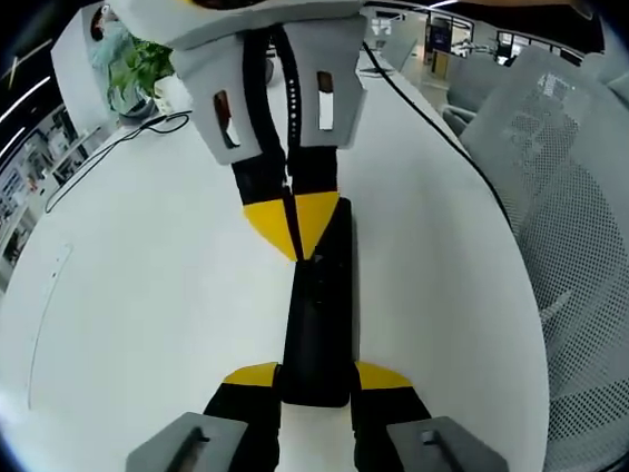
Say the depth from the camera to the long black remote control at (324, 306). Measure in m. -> From where the picture was taken, the long black remote control at (324, 306) is about 0.141m away.
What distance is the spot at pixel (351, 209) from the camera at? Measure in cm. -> The depth of the spot at pixel (351, 209) is 19.2cm.
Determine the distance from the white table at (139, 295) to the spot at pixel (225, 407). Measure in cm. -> The white table at (139, 295) and the spot at pixel (225, 407) are 16.4cm apart.
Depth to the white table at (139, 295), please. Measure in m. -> The camera sees the white table at (139, 295) at a depth of 0.166m.
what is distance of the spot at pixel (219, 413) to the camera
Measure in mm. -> Measured from the camera, the spot at pixel (219, 413) is 59mm away.
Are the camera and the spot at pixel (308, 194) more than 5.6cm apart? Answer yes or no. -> yes
